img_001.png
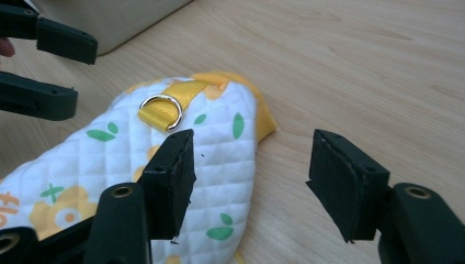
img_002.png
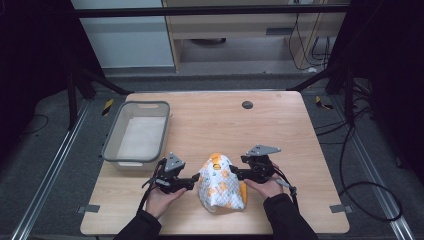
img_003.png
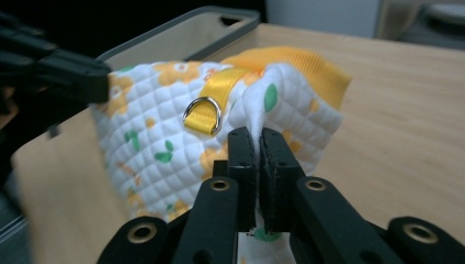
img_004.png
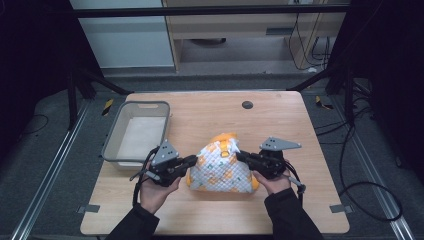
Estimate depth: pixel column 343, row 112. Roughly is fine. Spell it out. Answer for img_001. One hundred eighty-nine millimetres.
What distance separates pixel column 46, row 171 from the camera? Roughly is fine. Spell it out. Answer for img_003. Three hundred sixty-nine millimetres.
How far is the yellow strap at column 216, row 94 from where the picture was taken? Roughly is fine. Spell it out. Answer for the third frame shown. One hundred sixteen millimetres.
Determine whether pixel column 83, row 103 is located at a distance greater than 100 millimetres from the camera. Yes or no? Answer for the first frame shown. Yes.
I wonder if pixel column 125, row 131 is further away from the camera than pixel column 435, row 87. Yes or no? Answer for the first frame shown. No.
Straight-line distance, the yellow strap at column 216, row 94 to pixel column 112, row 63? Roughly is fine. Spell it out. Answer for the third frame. Four hundred nine millimetres.
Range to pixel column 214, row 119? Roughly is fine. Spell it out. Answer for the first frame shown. One hundred thirty-one millimetres.
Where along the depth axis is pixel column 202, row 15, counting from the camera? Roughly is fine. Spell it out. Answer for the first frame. Three hundred ten millimetres.
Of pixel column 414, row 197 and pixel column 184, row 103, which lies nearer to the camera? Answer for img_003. Pixel column 184, row 103.
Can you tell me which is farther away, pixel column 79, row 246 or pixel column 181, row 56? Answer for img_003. Pixel column 181, row 56.
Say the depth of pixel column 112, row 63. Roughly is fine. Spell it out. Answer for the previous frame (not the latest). Four hundred forty-five millimetres.
